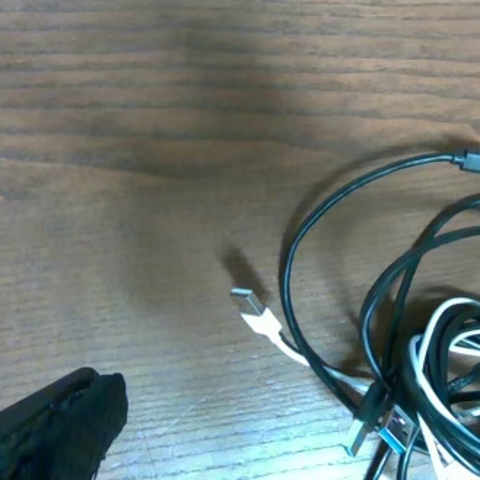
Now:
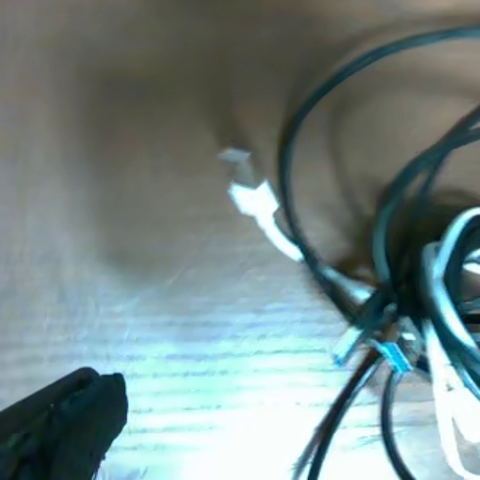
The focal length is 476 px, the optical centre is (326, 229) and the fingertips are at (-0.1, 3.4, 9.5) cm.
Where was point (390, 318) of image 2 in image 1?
[385, 407]
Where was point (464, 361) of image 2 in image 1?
[451, 437]
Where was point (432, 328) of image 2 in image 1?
[418, 412]
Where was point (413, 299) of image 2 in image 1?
[402, 388]
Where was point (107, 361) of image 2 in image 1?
[155, 479]
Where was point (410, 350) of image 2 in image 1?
[406, 433]
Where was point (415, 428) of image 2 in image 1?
out of view
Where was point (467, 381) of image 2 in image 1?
[456, 454]
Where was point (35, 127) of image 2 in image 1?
[88, 290]
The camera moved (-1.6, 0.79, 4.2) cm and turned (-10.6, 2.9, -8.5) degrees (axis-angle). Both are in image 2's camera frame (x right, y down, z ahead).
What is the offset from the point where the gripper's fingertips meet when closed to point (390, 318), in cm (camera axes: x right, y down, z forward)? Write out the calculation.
In image 1: (385, 407)
Lens distortion: small
Without the rotation = (385, 407) rotated by (10.6, -2.9, 8.5) degrees = (339, 316)
Shift in x = 339 − 390 = -51 px
Pixels from centre = 339 − 326 = 13 px
Depth = (focal length × move right − pixels from centre × move ahead) ÷ shift = (476 × (-1.6) − 13 × 4.2) ÷ (-51) = (-761.6 − 54.6) ÷ (-51) = -816.2 ÷ (-51) = 16.0 cm
Right of the camera = (x − centre x) × depth ÷ focal length = (390 − 326) × 16.0 ÷ 476 = 2.2 cm
Down from the camera = (y − centre y) × depth ÷ focal length = (318 − 229) × 16.0 ÷ 476 = 3.0 cm
Offset = (right, down, depth) − fingertips = (2.2, 3.0, 16.0) − (-0.1, 3.4, 9.5) = (2.3, -0.4, 6.5) cm
Between the fingers? no
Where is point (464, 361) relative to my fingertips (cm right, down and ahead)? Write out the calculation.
In image 1: (451, 437)
Lens distortion: small
Without the rotation = (451, 437) rotated by (10.6, -2.9, 8.5) degrees = (395, 351)
Shift in x = 395 − 464 = -69 px
Pixels from centre = 395 − 326 = 69 px
Depth = (focal length × move right − pixels from centre × move ahead) ÷ shift = (476 × (-1.6) − 69 × 4.2) ÷ (-69) = (-761.6 − 289.8) ÷ (-69) = -1051.4 ÷ (-69) = 15.2 cm
Right of the camera = (x − centre x) × depth ÷ focal length = (464 − 326) × 15.2 ÷ 476 = 4.4 cm
Down from the camera = (y − centre y) × depth ÷ focal length = (361 − 229) × 15.2 ÷ 476 = 4.2 cm
Offset = (right, down, depth) − fingertips = (4.4, 4.2, 15.2) − (-0.1, 3.4, 9.5) = (4.5, 0.8, 5.7) cm
Between the fingers? no
